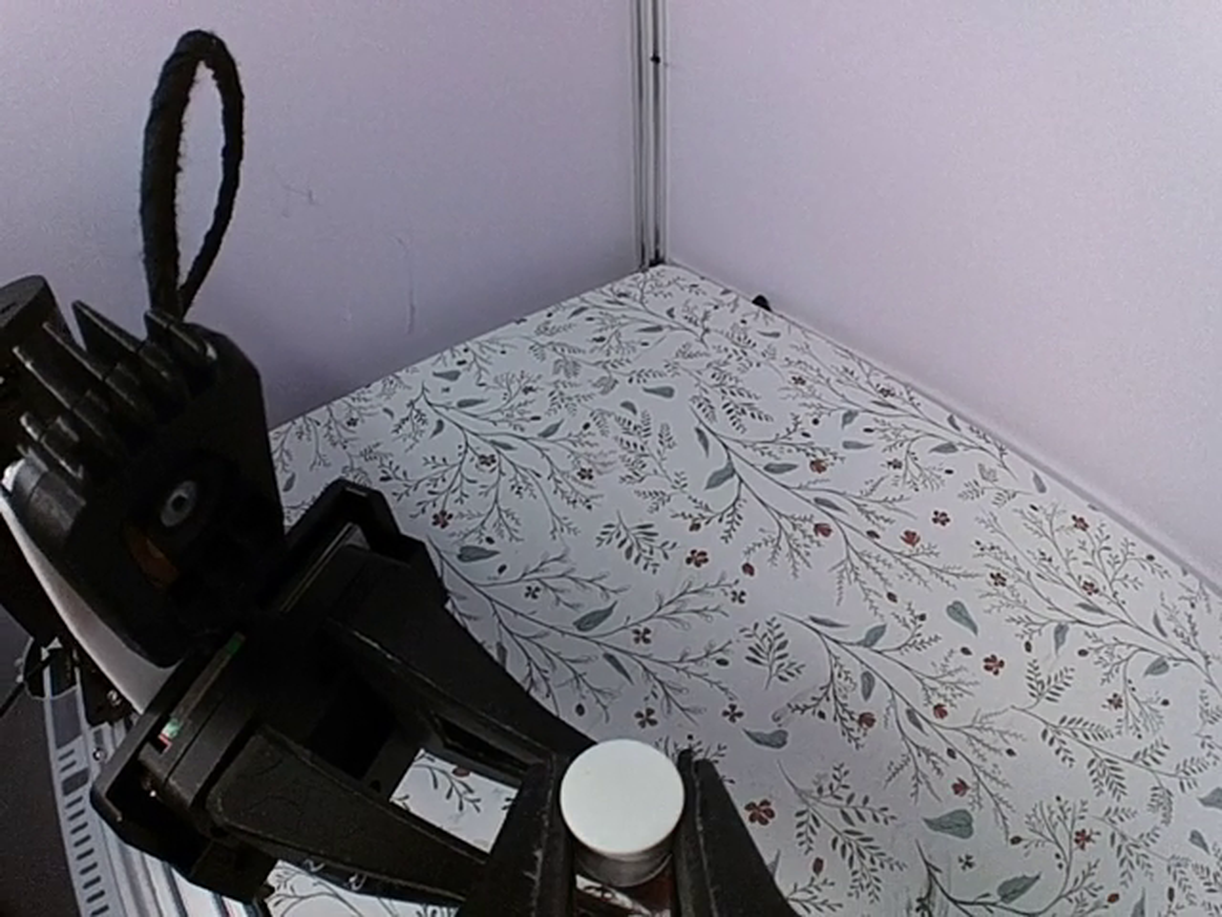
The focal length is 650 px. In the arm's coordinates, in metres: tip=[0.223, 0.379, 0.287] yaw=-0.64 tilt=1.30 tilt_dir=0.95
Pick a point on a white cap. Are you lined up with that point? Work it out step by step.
White cap: at (621, 791)
Where the gripper would land, going straight down: (622, 787)
Error right in the picture ≈ 0.001 m
Error up in the picture ≈ -0.008 m
Picture right, in the arm's axes = (cos(yaw), sin(yaw)) = (cos(-0.64), sin(-0.64)) = (0.802, -0.597)
Picture up, in the arm's axes = (-sin(yaw), cos(yaw)) = (0.597, 0.802)
Move = error right × picture right + error up × picture up = 0.001 × (0.802, -0.597) + (-0.008) × (0.597, 0.802) = (-0.004, -0.007) m
New position = tip + move = (0.223, 0.379) + (-0.004, -0.007) = (0.219, 0.372) m
Distance to move = √((-0.004)² + (-0.007)²) = 0.008 m
Lined up (within 0.02 m)? 0.008 < 0.02, so yes
